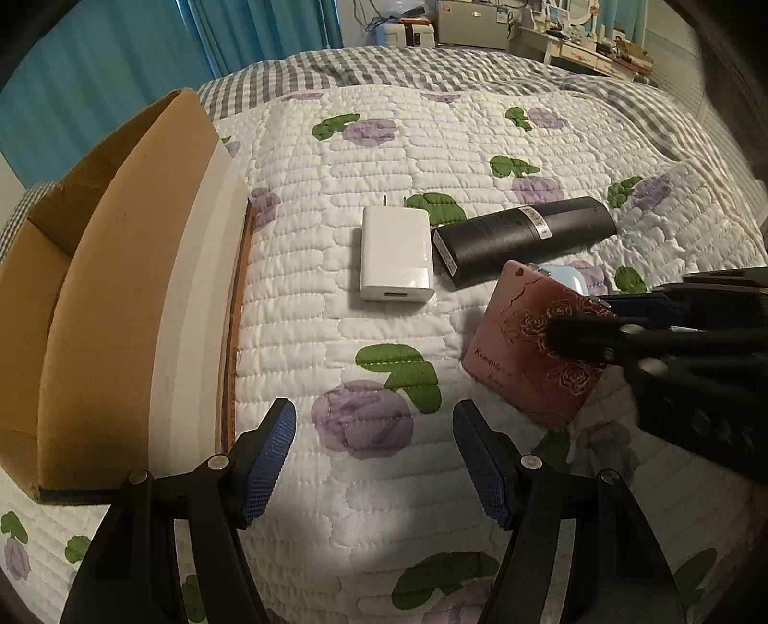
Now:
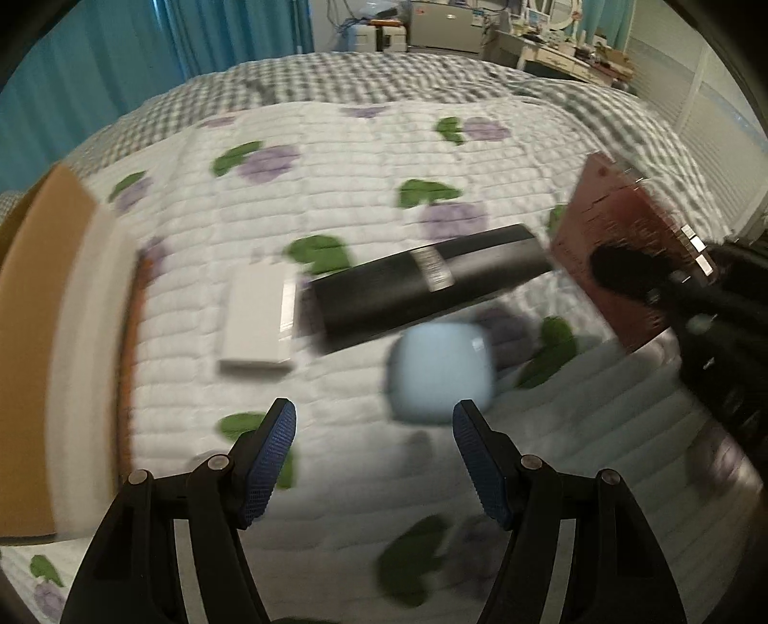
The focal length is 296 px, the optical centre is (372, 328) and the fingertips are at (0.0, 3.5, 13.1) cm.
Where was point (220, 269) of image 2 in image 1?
[341, 215]
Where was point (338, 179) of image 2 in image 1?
[437, 150]
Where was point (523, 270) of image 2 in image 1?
[600, 230]
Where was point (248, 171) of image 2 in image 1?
[351, 137]
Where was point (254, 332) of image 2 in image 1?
[396, 263]
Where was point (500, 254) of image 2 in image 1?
[582, 216]
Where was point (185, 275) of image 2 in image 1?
[302, 220]
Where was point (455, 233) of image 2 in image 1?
[540, 200]
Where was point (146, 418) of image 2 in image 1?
[262, 356]
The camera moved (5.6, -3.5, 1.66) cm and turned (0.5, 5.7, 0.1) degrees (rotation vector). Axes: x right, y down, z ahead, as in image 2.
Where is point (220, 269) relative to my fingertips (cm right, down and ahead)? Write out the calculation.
Match in image 1: (341, 215)
Lens distortion: too large to triangulate
Depth by eye ≈ 16.3 cm
Right of the camera ≈ -9.4 cm
Down from the camera ≈ -3.7 cm
Offset = (right, down, depth) - fingertips = (-9.4, -3.7, 16.3) - (0.0, 3.5, 13.1) = (-9.4, -7.2, 3.2) cm
Is that point where the fingertips would close? no
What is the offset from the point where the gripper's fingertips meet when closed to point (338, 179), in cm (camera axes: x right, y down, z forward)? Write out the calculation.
Match in image 1: (437, 150)
Lens distortion: too large to triangulate
Depth by eye ≈ 19.1 cm
Right of the camera ≈ -2.4 cm
Down from the camera ≈ -10.6 cm
Offset = (right, down, depth) - fingertips = (-2.4, -10.6, 19.1) - (0.0, 3.5, 13.1) = (-2.4, -14.1, 6.0) cm
Is that point where the fingertips would close? no
